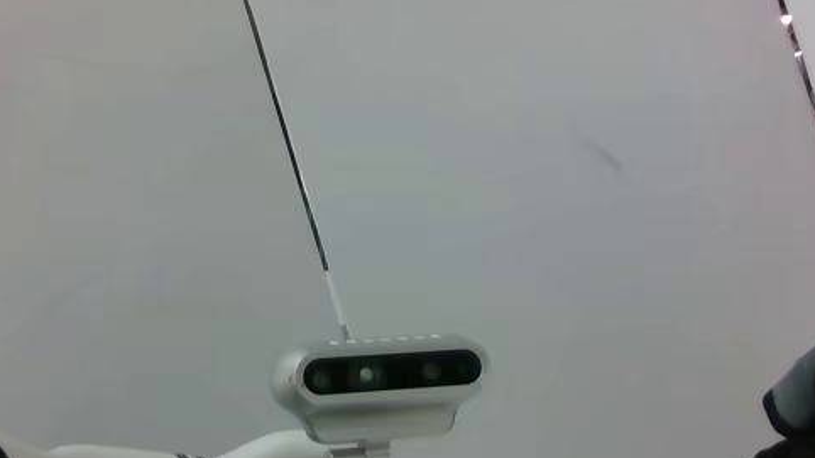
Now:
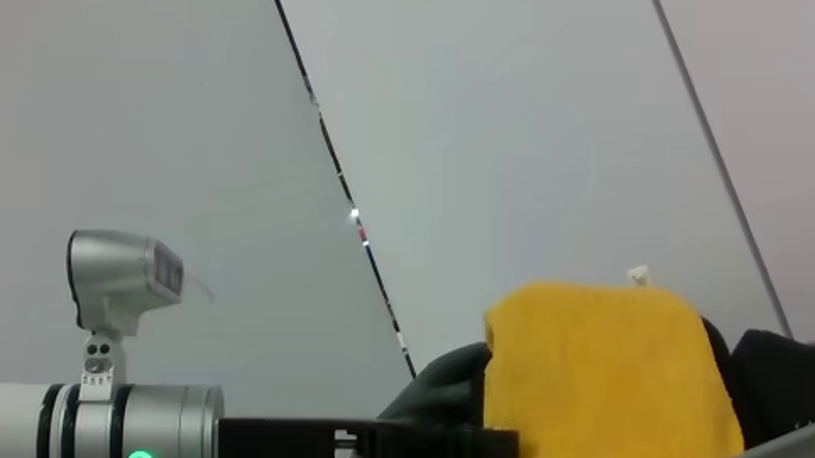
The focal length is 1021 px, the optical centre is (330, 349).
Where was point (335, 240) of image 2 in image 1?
[770, 93]
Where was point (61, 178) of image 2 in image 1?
[451, 42]
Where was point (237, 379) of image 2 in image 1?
[640, 262]
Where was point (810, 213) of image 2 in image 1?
out of view
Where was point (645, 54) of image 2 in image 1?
out of view
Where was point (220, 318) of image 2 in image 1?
[623, 193]
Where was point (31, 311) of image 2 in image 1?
[418, 192]
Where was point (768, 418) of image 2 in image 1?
out of view
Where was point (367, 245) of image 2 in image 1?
[812, 97]
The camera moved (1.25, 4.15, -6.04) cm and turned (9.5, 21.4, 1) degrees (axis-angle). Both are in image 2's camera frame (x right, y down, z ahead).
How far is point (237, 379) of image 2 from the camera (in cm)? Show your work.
Match in image 1: (640, 262)
Lens distortion: small
Corrected for the turn = (640, 262) rotated by (-9.5, -21.4, -1) degrees = (249, 432)
Parallax in y = 432 - 379 = 53 px
Pixels from centre = 432 - 349 = 83 px
Depth = (focal length * move down - pixels from centre * move ahead) / parallax = (1021 * 4.15 - 83 * (-6.04)) / 53 = (4237.15 - (-501.32)) / 53 = 4738.47 / 53 = 89.4 cm
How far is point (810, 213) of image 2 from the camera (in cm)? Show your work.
Match in image 1: out of view, so can't triangulate
Estimated depth ~ 60.4 cm
